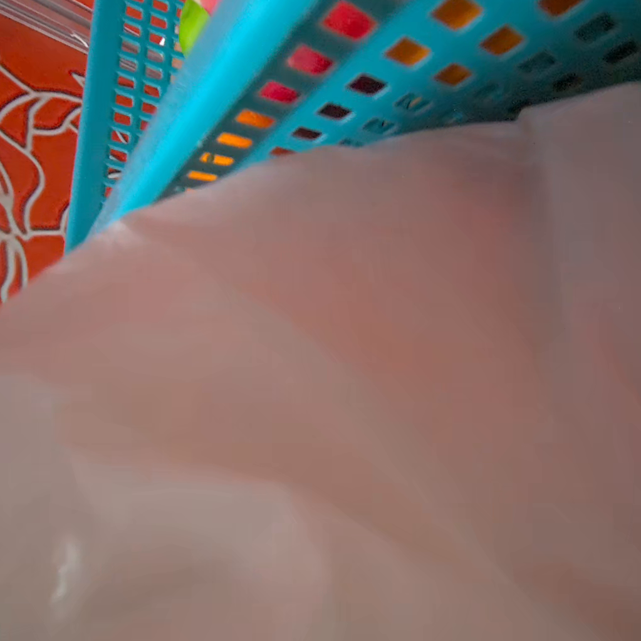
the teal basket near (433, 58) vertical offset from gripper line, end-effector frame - Up 9.7 cm
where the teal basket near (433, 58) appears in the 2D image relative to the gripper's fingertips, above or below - Above
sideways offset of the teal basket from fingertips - Right 1.9 cm
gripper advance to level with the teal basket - 2.9 cm
